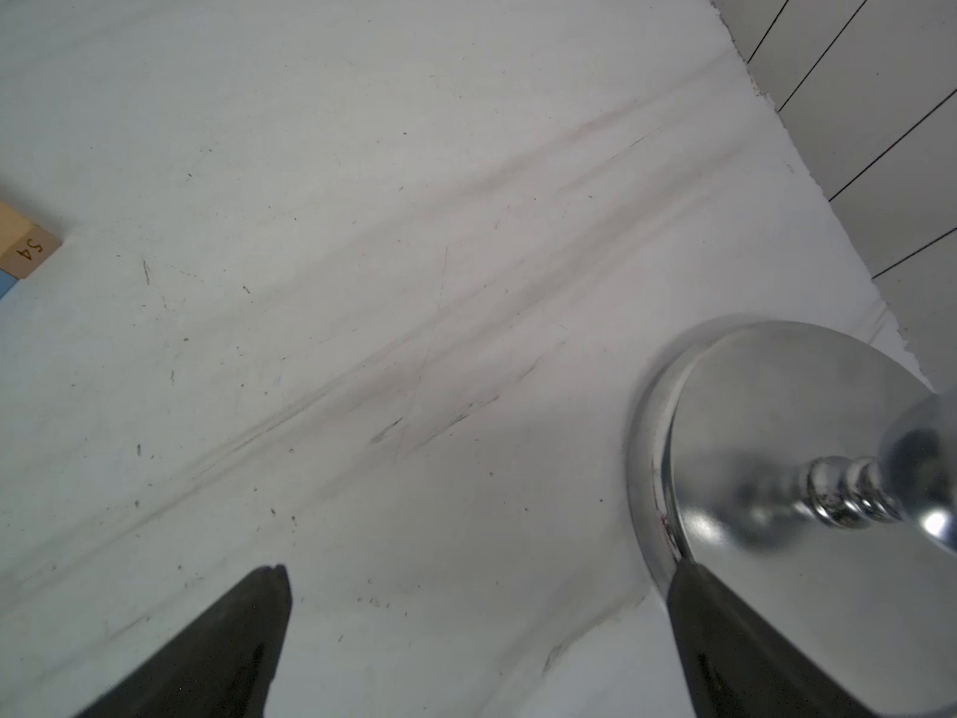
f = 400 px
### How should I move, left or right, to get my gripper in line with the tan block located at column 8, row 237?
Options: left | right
left

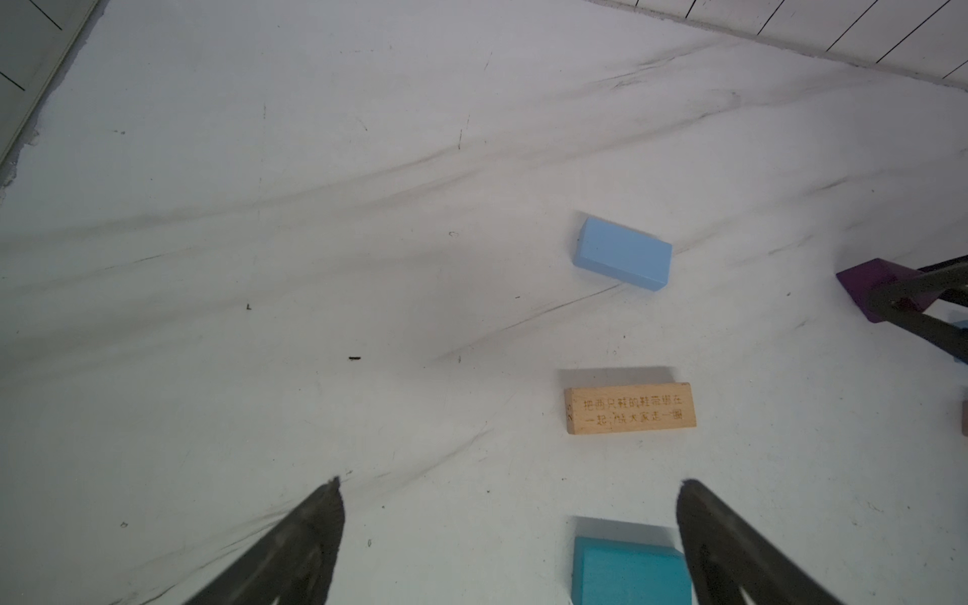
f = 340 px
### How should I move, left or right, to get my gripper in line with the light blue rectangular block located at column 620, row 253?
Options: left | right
right

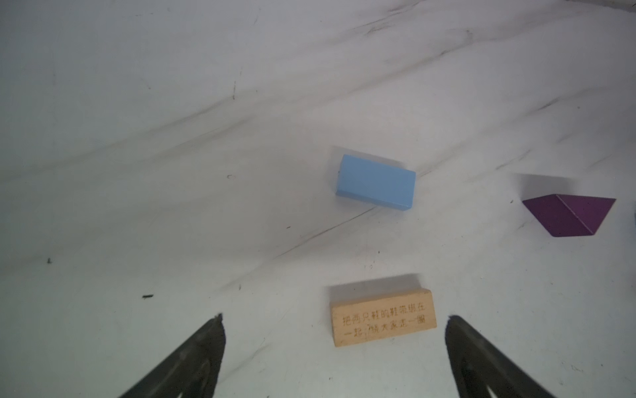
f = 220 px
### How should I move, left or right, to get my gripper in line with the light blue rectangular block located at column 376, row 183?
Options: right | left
right

